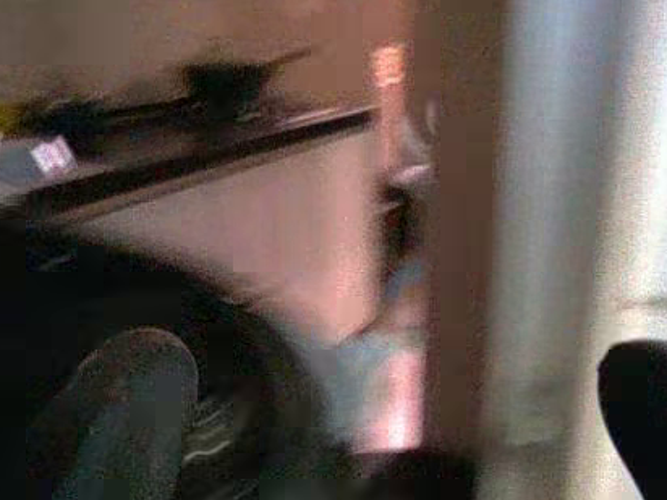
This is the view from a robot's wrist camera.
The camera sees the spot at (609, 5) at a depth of 26.4 centimeters.
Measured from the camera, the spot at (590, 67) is 27.1 centimeters away.
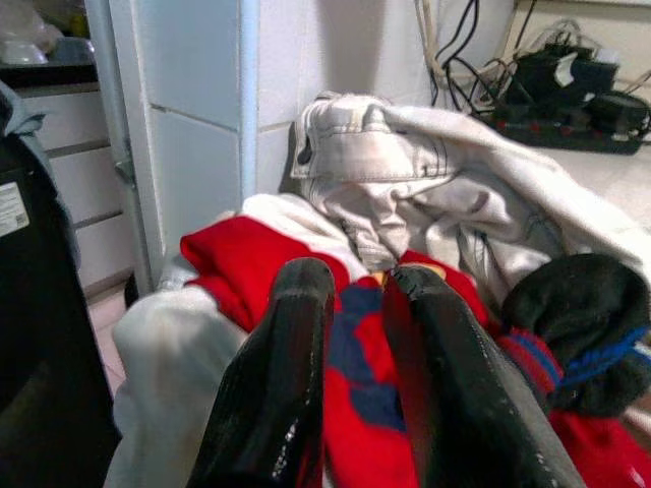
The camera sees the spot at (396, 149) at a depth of 30.8 centimeters.
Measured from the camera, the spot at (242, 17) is 30.8 centimeters away.
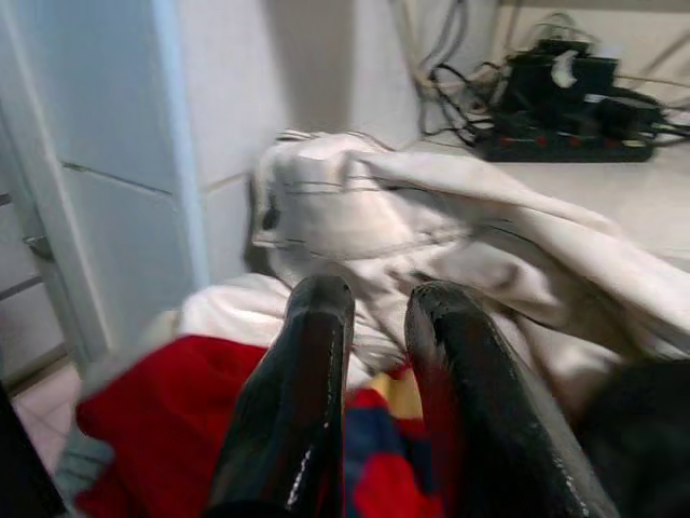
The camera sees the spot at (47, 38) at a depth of 27.2 centimeters.
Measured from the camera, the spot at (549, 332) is 22.6 centimeters away.
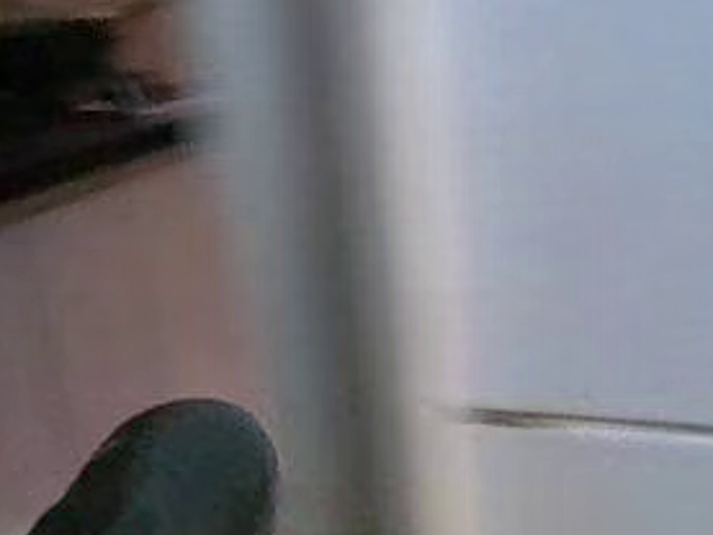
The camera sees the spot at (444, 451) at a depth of 29.8 centimeters.
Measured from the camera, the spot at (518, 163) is 25.8 centimeters away.
